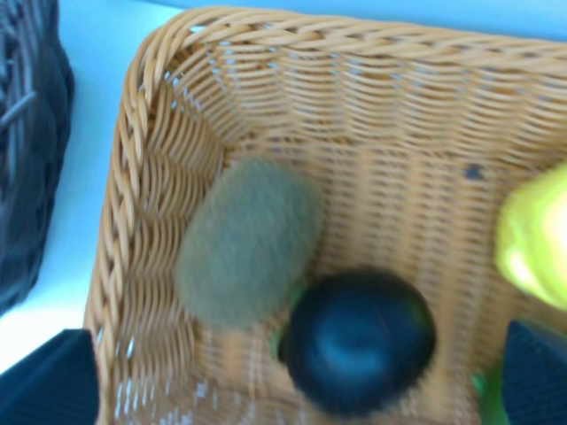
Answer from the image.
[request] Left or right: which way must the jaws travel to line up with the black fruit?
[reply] Right
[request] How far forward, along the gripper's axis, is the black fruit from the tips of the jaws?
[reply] About 6.7 centimeters
